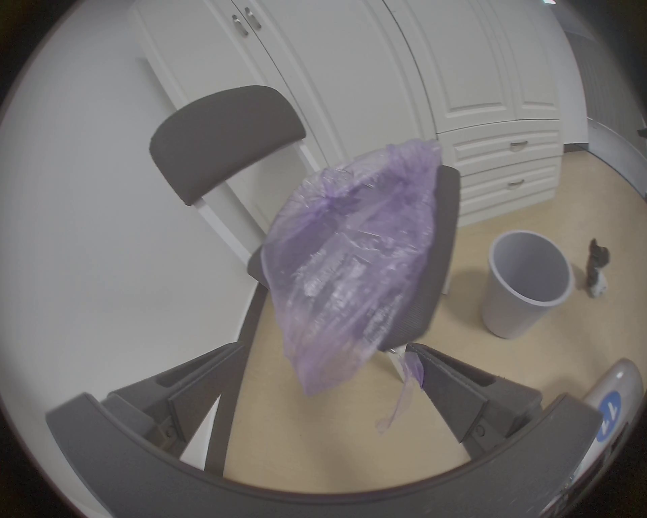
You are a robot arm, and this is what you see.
<question>Find the distance between the spot at [186, 186] and the camera.</question>
<answer>roughly 0.272 metres</answer>
<question>Find the distance between the spot at [273, 367] and the camera.</question>
<answer>roughly 0.638 metres</answer>
<question>Find the distance between the spot at [353, 167] and the camera.</question>
<answer>roughly 0.331 metres</answer>
